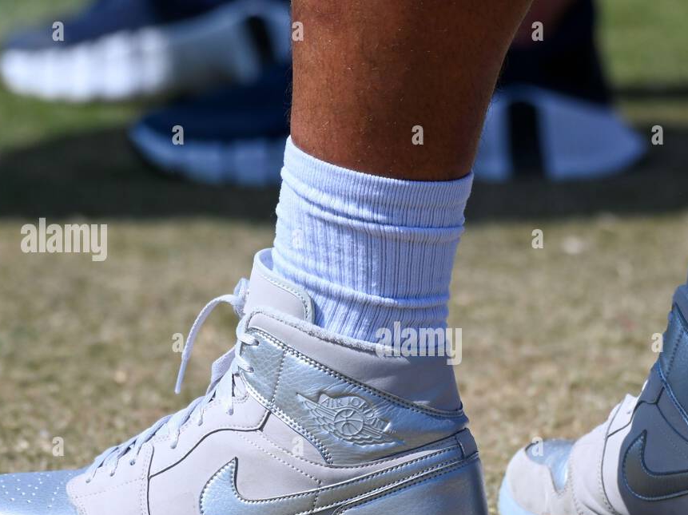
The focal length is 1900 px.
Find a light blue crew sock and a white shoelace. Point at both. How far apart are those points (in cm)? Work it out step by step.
Light blue crew sock: at (367, 245), depth: about 96.7 cm
White shoelace: at (196, 405), depth: about 102.5 cm
Difference across the image: about 12.4 cm
Depth difference = 102.5 - 96.7 = 5.8 cm
Straight-line distance = sqrt(difference across the image^2 + depth difference^2) = sqrt(12.4^2 + 5.8^2) = 13.7 cm
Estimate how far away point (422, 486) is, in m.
0.995
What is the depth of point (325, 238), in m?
0.971
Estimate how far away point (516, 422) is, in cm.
140.4
